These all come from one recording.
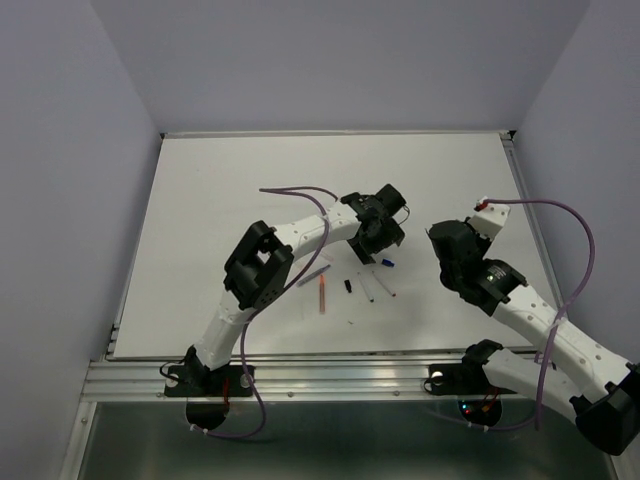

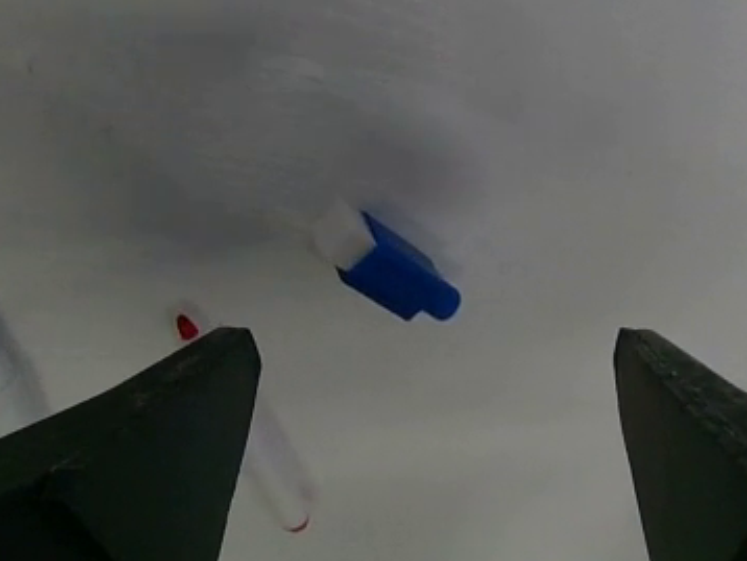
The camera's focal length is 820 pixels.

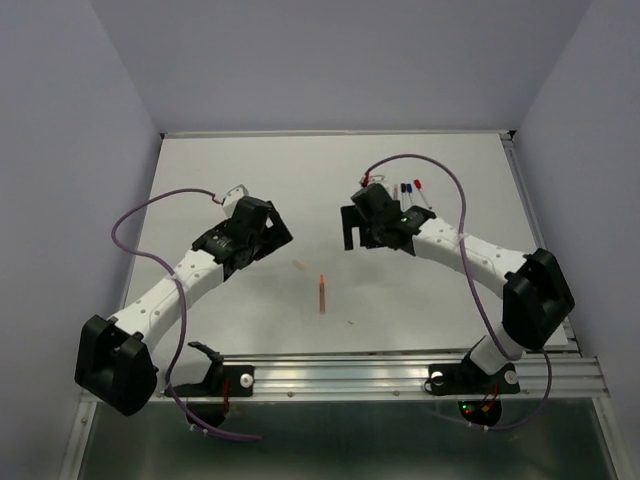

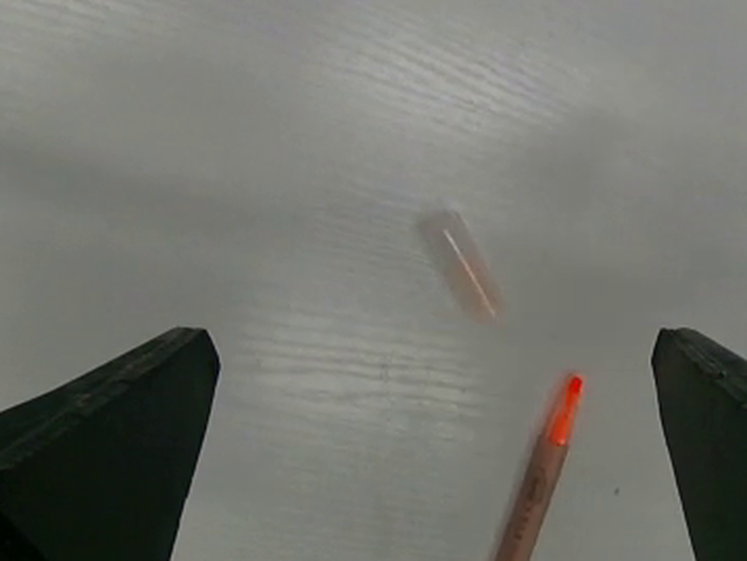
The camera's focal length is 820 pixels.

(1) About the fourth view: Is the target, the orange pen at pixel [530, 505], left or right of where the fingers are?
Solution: Right
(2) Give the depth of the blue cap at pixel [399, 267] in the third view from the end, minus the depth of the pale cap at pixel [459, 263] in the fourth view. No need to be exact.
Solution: -11 cm
